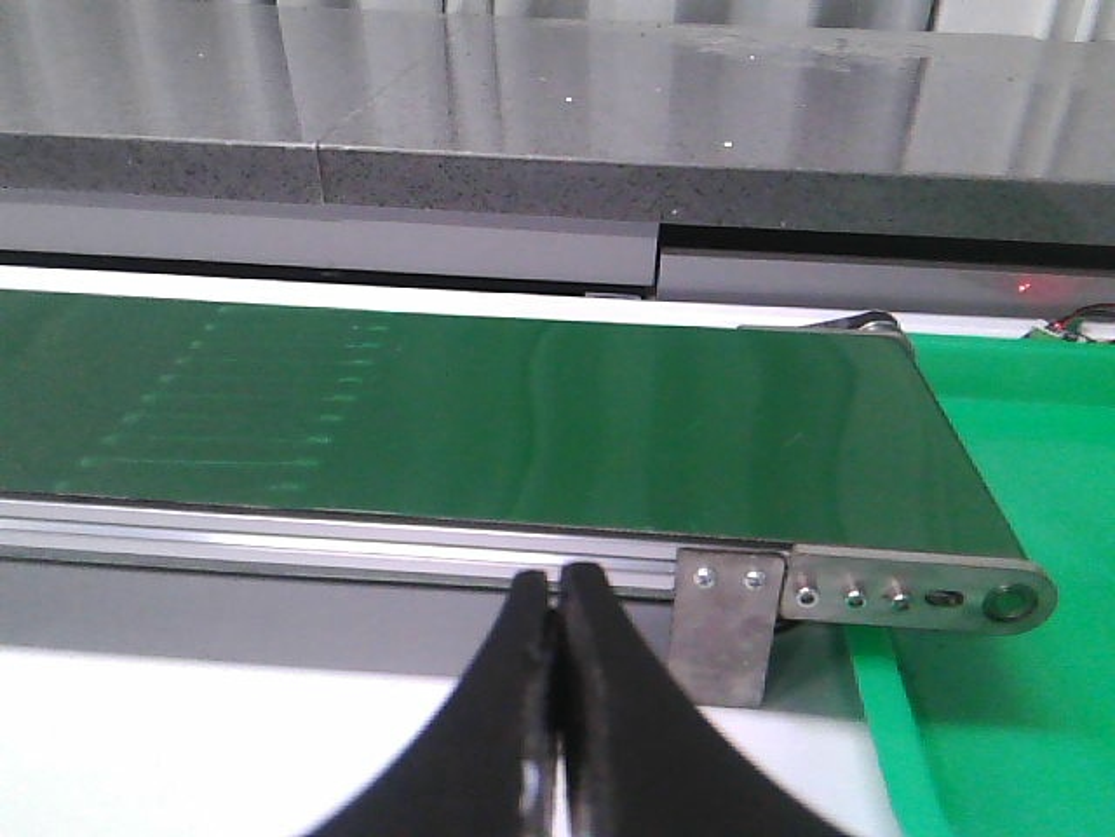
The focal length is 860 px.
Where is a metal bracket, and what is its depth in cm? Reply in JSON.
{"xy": [725, 588], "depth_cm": 27.6}
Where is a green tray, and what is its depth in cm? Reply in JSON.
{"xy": [993, 731], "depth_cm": 29.4}
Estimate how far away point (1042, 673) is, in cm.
31.5
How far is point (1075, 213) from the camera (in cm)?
52.8
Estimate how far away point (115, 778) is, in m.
0.275
